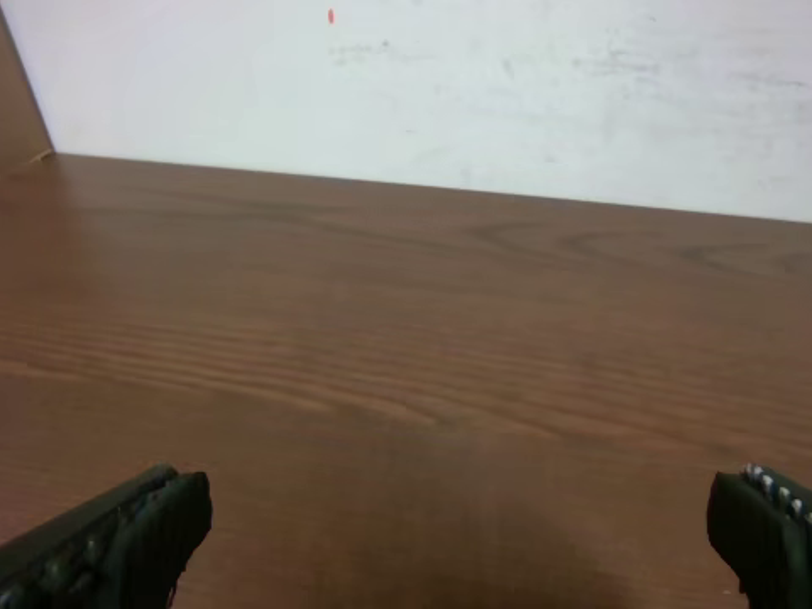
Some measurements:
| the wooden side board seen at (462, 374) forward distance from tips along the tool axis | 24 centimeters |
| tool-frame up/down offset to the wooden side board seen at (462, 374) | 13 centimeters down |
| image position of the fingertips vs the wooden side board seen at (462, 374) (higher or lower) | lower |
